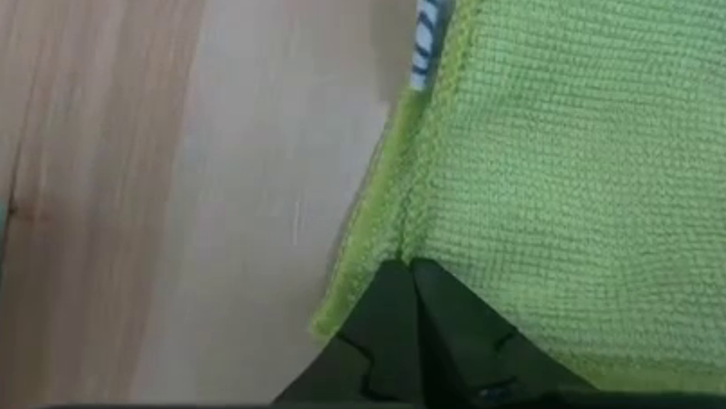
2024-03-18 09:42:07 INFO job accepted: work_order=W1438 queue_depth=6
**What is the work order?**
The work order is W1438.

**What's the camera's distance to the small white tag located at <429, 27>?**
0.103 metres

**What's the length of the vector from the spot at <541, 172> to the small white tag located at <429, 27>?**
0.033 metres

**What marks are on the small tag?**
dark blue marks on white

**Quick one: depth of the spot at <541, 172>?**
0.106 metres

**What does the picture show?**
A black gripper with its fingertips together is at the edge of a light green textured cloth lying on a pale wooden surface.

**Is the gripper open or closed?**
closed, fingertips together

